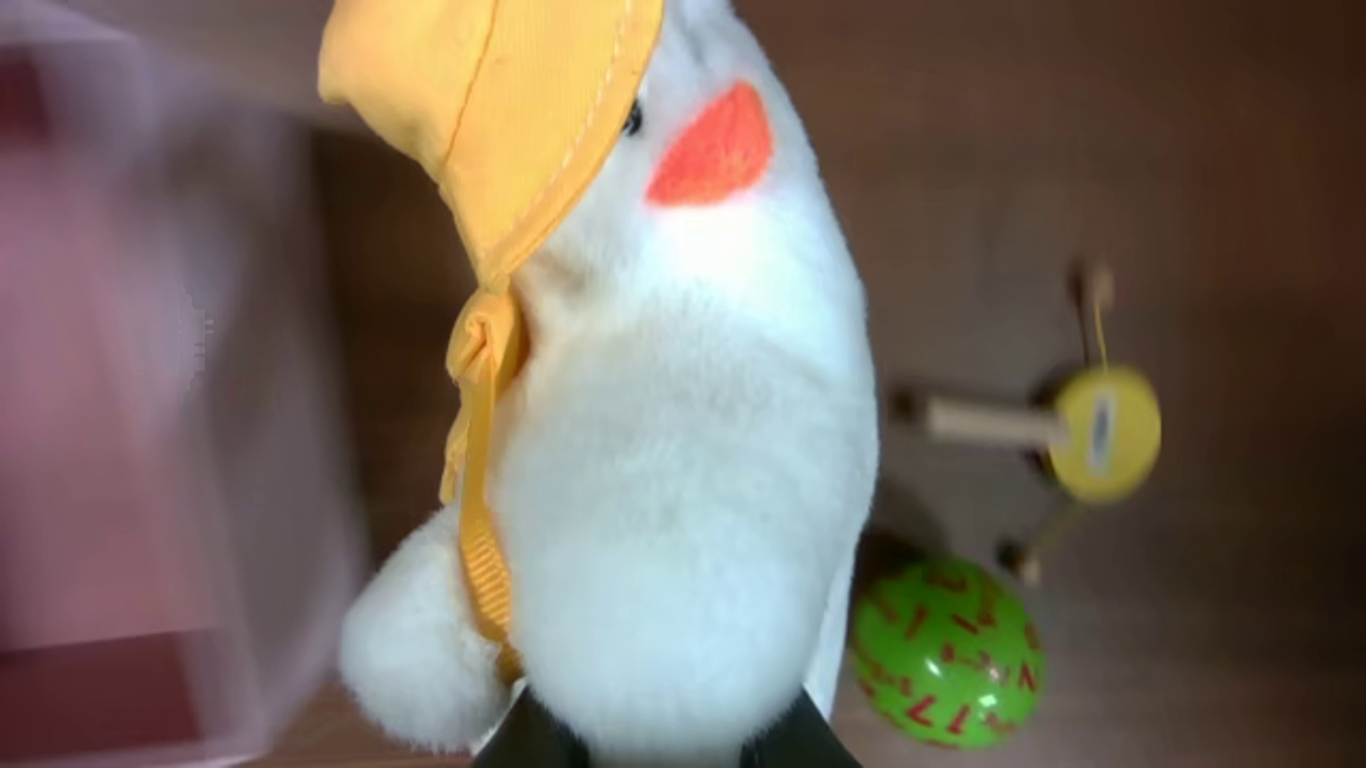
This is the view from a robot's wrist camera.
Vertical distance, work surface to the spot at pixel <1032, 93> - 0.0 centimetres.
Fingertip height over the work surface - 17.6 centimetres.
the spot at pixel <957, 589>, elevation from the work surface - 5.0 centimetres.
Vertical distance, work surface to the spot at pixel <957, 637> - 6.1 centimetres.
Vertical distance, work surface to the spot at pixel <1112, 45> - 0.0 centimetres.
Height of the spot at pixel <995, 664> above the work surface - 6.6 centimetres.
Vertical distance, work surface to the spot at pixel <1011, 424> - 1.5 centimetres.
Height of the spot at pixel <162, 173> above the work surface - 7.4 centimetres.
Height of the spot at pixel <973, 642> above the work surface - 6.2 centimetres.
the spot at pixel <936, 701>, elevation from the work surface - 6.4 centimetres.
